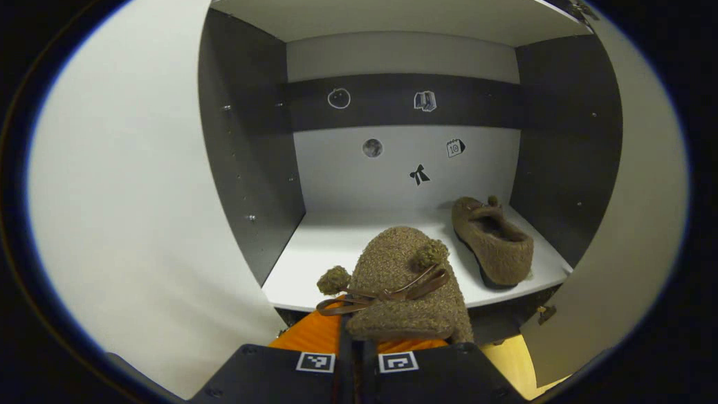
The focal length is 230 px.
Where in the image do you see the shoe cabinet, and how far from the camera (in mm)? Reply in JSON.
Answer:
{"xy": [247, 147], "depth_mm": 253}

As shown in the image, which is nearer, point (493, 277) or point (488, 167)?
point (493, 277)

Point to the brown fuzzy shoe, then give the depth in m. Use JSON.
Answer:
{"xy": [399, 286], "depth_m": 0.114}

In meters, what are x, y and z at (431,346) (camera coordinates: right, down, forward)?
(0.032, 0.074, 0.076)

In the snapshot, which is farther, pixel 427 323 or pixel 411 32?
pixel 411 32

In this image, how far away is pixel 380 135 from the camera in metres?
0.411

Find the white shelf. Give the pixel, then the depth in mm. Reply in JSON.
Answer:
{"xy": [330, 251], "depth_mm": 366}

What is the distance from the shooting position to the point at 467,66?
32.0cm

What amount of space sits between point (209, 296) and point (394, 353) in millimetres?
172

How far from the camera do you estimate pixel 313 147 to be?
0.429m

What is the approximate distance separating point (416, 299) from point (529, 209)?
42.4cm

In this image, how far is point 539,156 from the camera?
318 millimetres

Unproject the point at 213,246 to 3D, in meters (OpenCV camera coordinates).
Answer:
(-0.136, 0.049, 0.171)

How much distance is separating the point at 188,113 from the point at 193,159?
0.150 feet

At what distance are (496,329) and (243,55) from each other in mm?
703

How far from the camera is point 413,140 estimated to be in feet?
1.346

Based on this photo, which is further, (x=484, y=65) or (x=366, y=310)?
(x=484, y=65)

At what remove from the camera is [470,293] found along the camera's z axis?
24.6cm

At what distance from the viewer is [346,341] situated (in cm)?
8.1

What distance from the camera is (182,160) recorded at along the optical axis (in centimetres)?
13.3
